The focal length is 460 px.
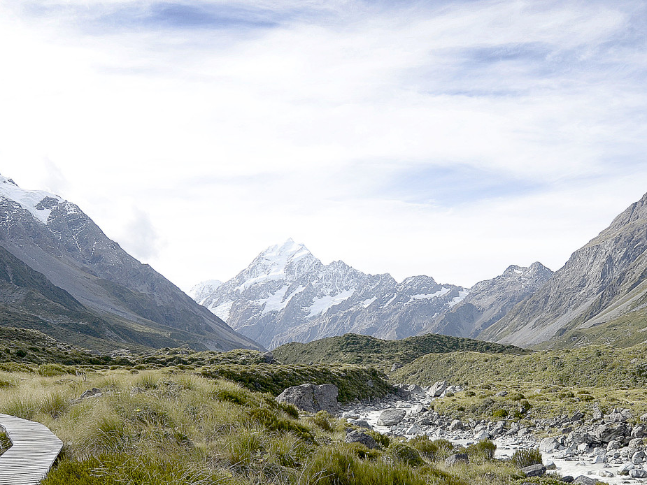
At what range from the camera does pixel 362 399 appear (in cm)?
4434

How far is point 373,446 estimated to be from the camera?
1315cm

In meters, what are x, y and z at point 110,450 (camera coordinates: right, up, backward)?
(-3.60, -3.57, -8.07)

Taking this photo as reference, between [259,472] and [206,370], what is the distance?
2753cm

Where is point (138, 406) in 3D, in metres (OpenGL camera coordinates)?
(-4.47, -4.04, -11.54)

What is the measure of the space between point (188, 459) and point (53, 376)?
19486mm

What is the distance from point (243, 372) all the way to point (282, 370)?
5668 millimetres

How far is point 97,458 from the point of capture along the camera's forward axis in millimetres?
6812

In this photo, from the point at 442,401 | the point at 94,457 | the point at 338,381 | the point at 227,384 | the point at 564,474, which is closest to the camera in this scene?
the point at 94,457

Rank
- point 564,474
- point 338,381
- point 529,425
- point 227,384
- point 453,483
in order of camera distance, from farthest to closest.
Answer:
point 338,381 > point 529,425 > point 227,384 > point 564,474 > point 453,483

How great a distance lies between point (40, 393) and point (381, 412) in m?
27.1

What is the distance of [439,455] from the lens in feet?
47.7

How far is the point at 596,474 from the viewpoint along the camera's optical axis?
15265mm

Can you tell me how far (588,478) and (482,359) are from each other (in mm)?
62213

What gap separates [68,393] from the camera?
14.1 metres

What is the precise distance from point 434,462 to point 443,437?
1202cm

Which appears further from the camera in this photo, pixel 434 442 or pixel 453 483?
pixel 434 442

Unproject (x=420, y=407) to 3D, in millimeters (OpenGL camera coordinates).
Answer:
(7671, -12715, -34819)

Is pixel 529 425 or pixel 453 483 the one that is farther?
pixel 529 425

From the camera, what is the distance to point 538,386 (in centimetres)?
4192

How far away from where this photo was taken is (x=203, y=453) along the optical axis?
8.15 meters

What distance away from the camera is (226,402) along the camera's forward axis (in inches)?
529

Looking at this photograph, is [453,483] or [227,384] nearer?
[453,483]
